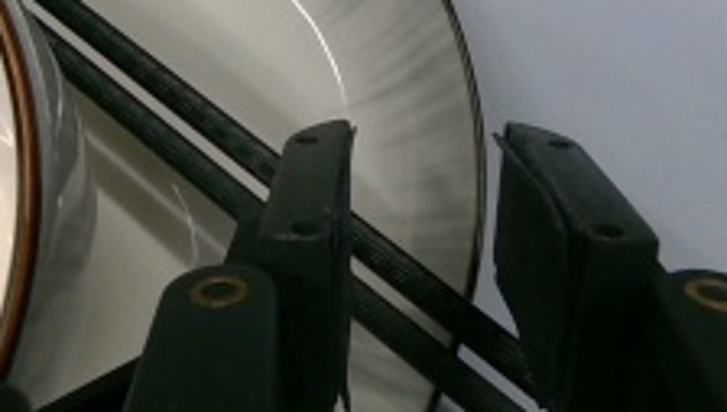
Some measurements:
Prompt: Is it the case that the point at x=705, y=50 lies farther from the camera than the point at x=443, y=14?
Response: Yes

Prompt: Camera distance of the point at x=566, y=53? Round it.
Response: Judging by eye, the point at x=566, y=53 is 16 cm from the camera.

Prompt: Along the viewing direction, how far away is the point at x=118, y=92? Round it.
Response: From the lens, the point at x=118, y=92 is about 14 cm away.

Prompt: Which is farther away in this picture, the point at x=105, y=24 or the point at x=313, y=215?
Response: Of the two, the point at x=105, y=24 and the point at x=313, y=215, the farther is the point at x=105, y=24.

